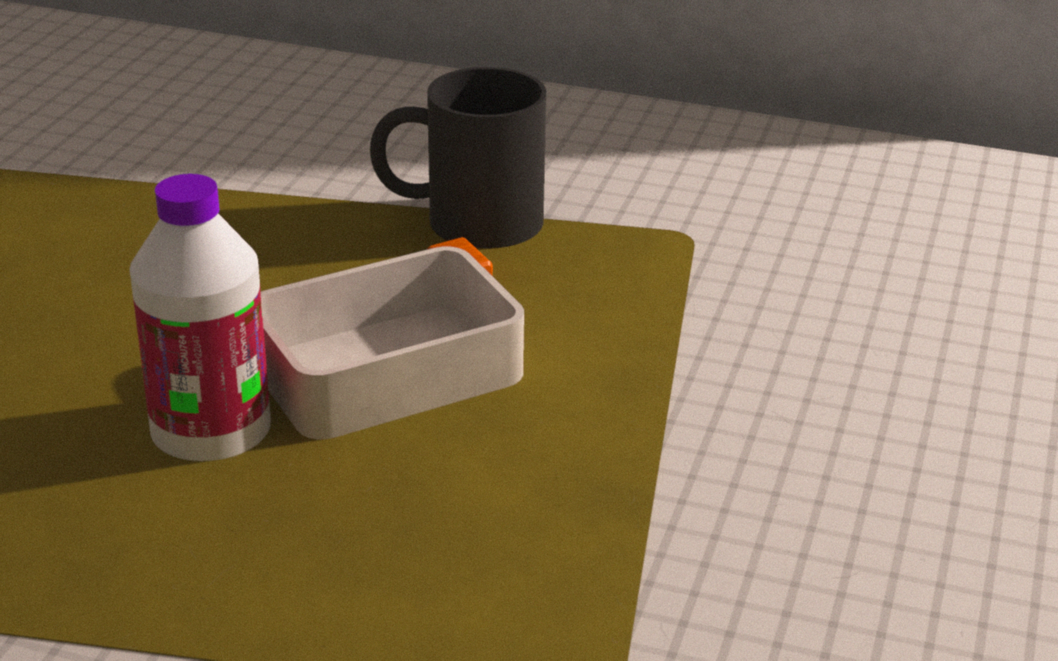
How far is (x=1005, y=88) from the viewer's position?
1.263 metres

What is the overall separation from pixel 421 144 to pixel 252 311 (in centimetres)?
36.8

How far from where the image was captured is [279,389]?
0.924 meters

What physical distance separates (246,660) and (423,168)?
19.09 inches

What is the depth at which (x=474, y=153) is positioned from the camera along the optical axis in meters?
1.045

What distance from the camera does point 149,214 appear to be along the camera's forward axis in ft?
3.646

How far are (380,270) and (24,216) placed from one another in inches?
10.78

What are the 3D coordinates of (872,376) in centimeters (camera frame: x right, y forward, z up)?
(19.4, 96.8, -2.6)

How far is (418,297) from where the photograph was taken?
100.4 cm

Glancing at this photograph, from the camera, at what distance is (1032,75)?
1.251m

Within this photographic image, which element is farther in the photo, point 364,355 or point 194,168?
point 194,168

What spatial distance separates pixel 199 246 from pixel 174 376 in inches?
2.78

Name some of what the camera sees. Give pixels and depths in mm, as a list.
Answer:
- tray (383,325): 997 mm

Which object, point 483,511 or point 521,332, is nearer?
point 483,511

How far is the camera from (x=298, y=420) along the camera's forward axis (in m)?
0.908

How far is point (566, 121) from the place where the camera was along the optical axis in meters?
1.239

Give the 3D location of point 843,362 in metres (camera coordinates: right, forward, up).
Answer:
(0.179, 0.980, -0.018)
